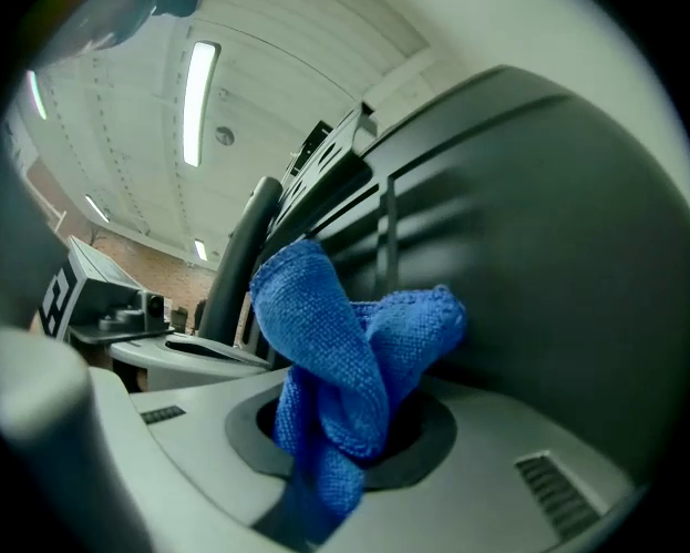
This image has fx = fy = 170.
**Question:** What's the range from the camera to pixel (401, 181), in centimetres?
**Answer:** 18.1 cm.

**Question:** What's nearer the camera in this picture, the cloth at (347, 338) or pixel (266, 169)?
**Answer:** The cloth at (347, 338).

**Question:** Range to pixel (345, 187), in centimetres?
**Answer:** 11.9 cm.

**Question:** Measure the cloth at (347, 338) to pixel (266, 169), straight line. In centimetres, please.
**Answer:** 210.3 cm.

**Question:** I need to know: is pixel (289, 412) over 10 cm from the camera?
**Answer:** No.

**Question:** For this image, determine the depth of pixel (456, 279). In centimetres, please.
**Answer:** 10.1 cm.

